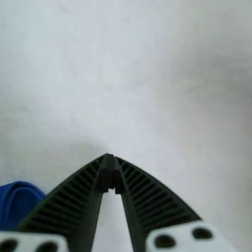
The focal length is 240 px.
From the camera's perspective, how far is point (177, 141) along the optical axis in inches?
5.90

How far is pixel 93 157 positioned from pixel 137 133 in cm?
3.2

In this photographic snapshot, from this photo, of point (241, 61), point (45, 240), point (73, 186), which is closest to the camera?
point (45, 240)

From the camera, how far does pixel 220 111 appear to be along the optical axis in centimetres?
14.7

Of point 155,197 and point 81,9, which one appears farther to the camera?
point 81,9

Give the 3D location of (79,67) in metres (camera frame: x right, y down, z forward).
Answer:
(-0.029, -0.037, 0.150)

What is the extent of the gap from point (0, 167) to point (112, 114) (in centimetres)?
7.7

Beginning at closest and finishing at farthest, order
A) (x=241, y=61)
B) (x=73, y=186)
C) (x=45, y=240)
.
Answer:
1. (x=45, y=240)
2. (x=73, y=186)
3. (x=241, y=61)

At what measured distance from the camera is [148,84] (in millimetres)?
149

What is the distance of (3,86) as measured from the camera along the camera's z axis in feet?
0.498

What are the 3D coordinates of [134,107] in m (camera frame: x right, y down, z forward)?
(0.005, -0.012, 0.150)

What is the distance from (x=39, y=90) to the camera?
0.152 m

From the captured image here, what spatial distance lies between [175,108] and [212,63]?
0.035 meters

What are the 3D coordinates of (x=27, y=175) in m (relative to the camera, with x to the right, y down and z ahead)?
(-0.062, 0.031, 0.151)

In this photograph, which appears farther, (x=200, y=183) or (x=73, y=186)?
(x=200, y=183)

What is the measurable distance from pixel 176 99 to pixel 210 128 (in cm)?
2.8

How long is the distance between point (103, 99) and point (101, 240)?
0.089m

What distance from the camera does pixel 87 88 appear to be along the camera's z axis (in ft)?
0.494

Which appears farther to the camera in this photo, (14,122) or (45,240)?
(14,122)

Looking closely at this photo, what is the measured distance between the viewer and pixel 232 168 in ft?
0.486

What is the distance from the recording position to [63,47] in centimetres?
15.0

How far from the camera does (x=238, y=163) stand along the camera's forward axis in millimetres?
148

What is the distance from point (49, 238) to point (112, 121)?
8.7cm
